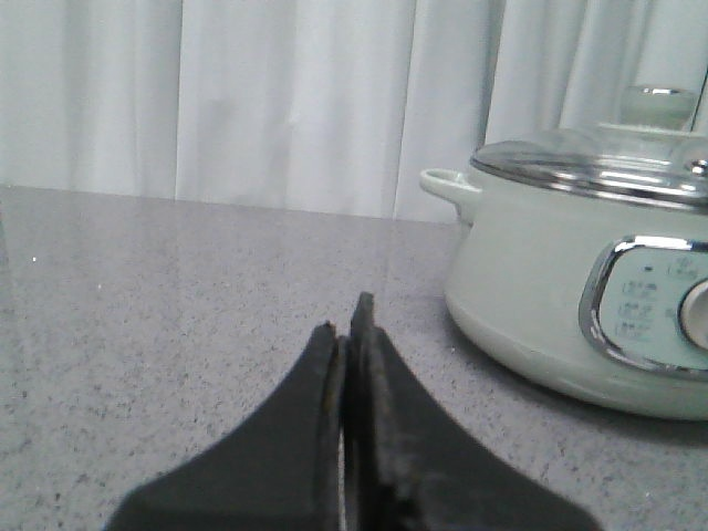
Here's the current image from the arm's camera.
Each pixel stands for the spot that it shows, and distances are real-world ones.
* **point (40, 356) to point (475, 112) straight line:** 23.8 inches
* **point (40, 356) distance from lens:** 13.4 inches
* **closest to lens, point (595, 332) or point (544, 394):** point (595, 332)
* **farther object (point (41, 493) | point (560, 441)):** point (560, 441)
